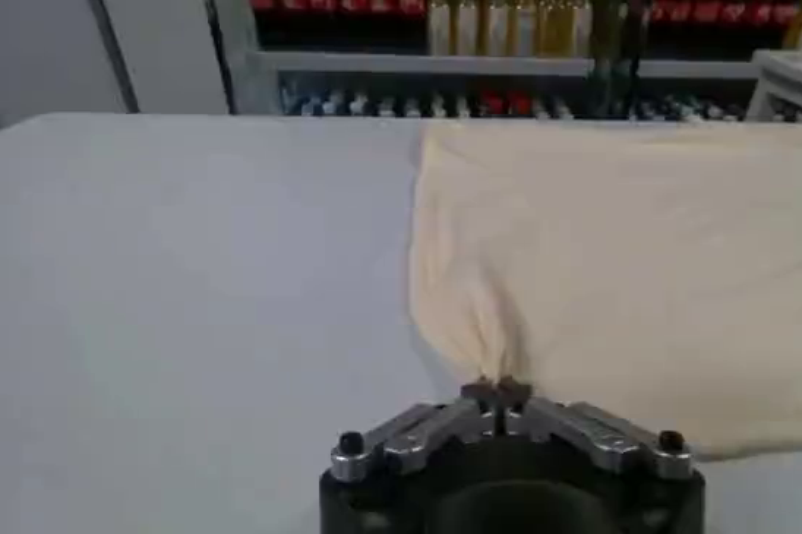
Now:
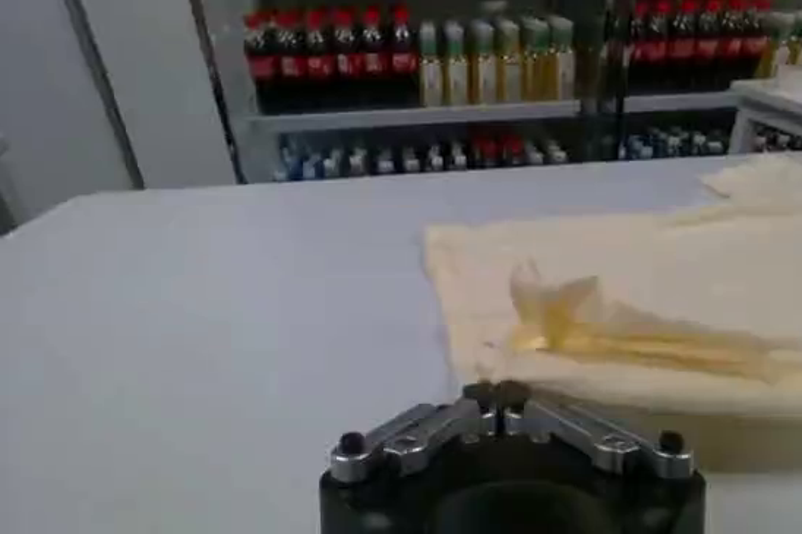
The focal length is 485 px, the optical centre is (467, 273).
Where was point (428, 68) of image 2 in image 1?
[436, 12]
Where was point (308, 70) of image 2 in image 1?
[310, 5]
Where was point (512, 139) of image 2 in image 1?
[520, 97]
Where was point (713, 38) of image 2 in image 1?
[740, 3]
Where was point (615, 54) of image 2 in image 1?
[635, 12]
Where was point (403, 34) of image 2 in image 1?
out of view
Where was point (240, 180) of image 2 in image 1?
[233, 112]
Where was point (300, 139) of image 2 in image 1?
[300, 80]
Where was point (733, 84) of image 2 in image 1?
[756, 53]
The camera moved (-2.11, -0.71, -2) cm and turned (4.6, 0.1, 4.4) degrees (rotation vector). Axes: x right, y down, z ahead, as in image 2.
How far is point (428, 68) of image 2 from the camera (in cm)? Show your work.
Match in image 1: (436, 12)
Lens distortion: small
With the camera's turn undone = (436, 12) rotated by (-4.6, -0.1, -4.4) degrees = (419, 63)
Parallax in x = 419 − 428 = -9 px, too small to triangulate
Estimated depth ≈ 126.4 cm
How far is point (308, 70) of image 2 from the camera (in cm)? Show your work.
Match in image 1: (310, 5)
Lens distortion: small
With the camera's turn undone = (310, 5) rotated by (-4.6, -0.1, -4.4) degrees = (297, 66)
Parallax in x = 297 − 308 = -11 px
Pixels from centre = 297 − 467 = -170 px
Depth = (focal length × move right − pixels from centre × move ahead) ÷ parallax = (485 × (-2.11) − (-170) × (-2)) ÷ (-11) = (-1023.35 − 340) ÷ (-11) = -1363.35 ÷ (-11) = 123.9 cm
